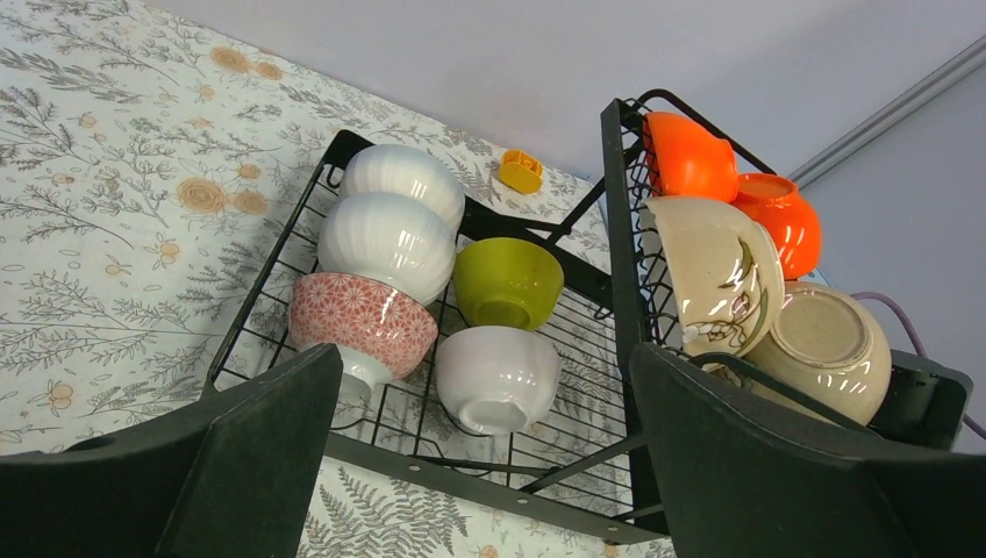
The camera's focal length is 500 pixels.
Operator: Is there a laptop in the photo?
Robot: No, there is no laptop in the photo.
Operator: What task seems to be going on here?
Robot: The gripper seems to be placing bowls on a dish rack or taking them off it.
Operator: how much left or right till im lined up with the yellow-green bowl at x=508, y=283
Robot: 14 millimetres to the right.
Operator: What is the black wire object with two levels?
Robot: It is a dish rack.
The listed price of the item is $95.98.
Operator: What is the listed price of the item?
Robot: The listed price is $95.98.
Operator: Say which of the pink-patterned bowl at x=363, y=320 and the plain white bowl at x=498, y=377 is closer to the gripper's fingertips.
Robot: The pink-patterned bowl.
